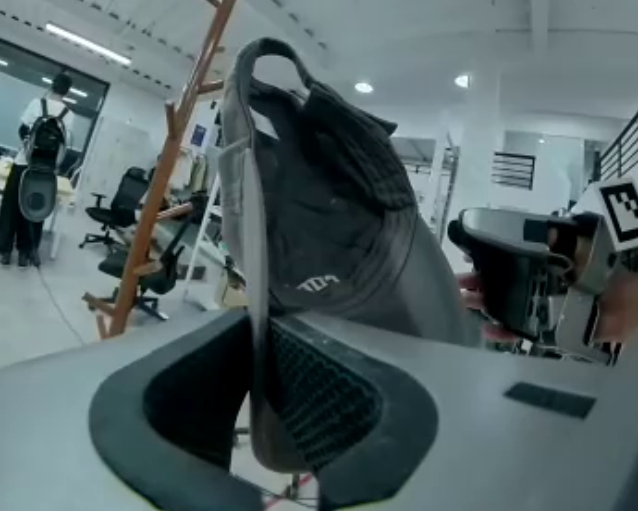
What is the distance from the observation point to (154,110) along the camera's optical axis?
14.126 ft

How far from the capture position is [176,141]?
0.462 meters

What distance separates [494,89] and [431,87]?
1255 mm

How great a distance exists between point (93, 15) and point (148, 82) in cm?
217.3

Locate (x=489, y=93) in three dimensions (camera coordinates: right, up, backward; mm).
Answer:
(1314, 1077, -1759)

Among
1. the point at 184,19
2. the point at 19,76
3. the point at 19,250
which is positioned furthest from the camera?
the point at 19,76

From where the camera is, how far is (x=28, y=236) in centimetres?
166.7

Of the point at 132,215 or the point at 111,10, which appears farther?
the point at 132,215

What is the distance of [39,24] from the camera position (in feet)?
6.155

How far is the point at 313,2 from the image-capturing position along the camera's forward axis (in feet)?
5.513

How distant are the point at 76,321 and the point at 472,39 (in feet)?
12.501

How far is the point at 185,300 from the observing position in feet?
8.847

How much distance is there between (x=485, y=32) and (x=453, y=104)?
1432 mm

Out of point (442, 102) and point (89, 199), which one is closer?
point (442, 102)

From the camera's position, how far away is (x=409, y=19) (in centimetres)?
172.9

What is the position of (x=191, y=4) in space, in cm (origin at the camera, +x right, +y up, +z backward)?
(-112.7, 235.7, -176.3)

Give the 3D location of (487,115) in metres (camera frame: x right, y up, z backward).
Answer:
(1.264, 0.911, -1.790)

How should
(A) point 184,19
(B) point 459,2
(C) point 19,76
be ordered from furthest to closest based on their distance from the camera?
(C) point 19,76 > (A) point 184,19 > (B) point 459,2

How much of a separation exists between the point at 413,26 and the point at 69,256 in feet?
13.404

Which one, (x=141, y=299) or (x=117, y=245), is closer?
(x=141, y=299)

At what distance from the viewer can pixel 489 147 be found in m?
1.819

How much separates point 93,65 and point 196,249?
416.3 cm

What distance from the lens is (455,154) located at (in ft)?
6.364
